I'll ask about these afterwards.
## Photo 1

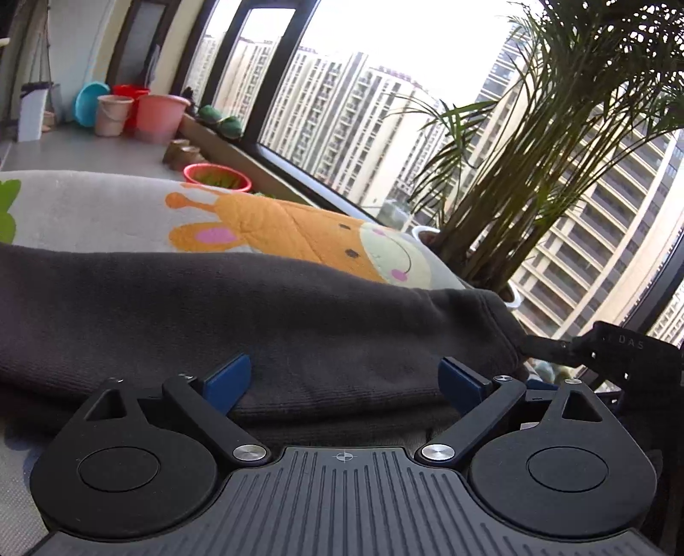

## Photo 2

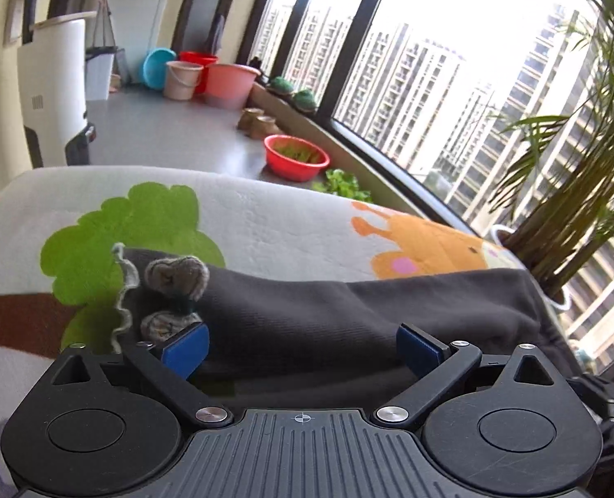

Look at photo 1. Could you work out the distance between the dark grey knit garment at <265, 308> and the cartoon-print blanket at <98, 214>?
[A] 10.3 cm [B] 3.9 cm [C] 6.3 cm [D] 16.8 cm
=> D
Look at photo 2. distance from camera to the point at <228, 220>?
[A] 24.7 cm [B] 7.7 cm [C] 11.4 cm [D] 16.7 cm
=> A
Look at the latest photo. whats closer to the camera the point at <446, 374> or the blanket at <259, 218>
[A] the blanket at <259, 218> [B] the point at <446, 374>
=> B
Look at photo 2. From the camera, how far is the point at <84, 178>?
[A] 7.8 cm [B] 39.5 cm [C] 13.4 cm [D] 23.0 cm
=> D
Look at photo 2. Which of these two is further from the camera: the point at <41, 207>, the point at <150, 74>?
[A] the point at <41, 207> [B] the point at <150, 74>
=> B
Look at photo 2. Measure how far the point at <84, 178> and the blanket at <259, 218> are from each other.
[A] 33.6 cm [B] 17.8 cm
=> B
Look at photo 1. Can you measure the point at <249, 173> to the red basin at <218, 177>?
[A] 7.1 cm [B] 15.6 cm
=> B
